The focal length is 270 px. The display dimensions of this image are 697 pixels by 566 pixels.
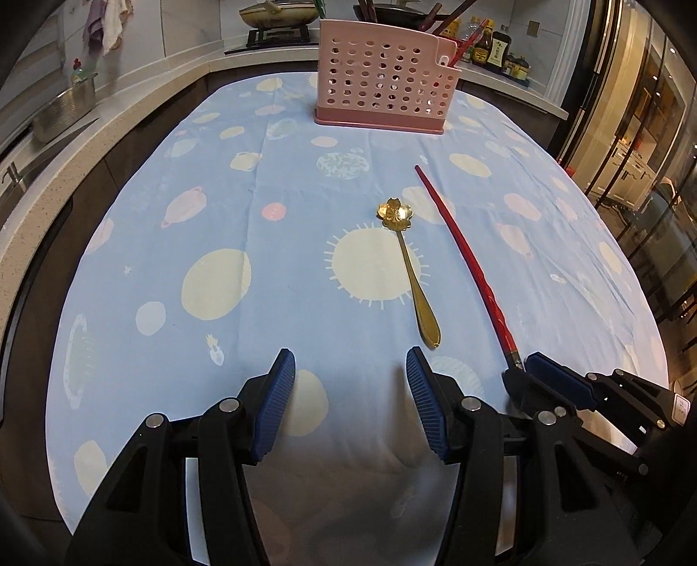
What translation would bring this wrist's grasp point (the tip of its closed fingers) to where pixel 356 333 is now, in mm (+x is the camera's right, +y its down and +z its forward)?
(4, -6, 18)

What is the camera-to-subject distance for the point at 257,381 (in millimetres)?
95

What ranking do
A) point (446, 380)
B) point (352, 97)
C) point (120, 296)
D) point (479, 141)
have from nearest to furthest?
1. point (446, 380)
2. point (120, 296)
3. point (352, 97)
4. point (479, 141)

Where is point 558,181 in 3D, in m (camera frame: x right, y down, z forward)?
(0.340, -0.164, 0.314)

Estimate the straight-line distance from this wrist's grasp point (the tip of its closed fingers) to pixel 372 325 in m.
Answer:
0.028

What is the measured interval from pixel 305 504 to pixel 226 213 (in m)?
0.204

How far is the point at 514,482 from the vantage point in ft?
0.325

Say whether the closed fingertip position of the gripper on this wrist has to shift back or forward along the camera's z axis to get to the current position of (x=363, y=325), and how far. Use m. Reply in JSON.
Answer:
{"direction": "forward", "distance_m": 0.022}

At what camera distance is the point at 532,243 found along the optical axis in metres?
0.211

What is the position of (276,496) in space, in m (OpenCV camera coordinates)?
(-0.035, 0.102, 0.094)

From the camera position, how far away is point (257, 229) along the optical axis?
0.186 meters

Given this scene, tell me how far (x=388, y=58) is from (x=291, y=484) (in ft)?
1.272

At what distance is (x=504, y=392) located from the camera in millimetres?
132

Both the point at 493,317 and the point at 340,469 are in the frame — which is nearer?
the point at 340,469

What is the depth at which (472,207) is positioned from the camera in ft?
0.743

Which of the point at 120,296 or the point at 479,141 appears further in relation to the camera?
the point at 479,141

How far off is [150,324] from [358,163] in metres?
0.228

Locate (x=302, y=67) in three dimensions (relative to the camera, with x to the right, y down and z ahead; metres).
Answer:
(-0.134, -0.614, 0.574)

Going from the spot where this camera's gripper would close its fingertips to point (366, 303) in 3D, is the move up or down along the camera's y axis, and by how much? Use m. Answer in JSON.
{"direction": "up", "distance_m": 0.022}

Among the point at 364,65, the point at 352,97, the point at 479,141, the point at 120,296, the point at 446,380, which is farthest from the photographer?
the point at 479,141

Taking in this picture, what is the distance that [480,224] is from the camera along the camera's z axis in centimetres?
21.5

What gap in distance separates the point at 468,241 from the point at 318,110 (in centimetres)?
25.0

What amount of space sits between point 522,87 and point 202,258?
4.007 ft

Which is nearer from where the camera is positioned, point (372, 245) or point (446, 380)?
point (446, 380)

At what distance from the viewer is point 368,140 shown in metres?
0.280

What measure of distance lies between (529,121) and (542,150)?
1.921ft

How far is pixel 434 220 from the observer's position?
210 millimetres
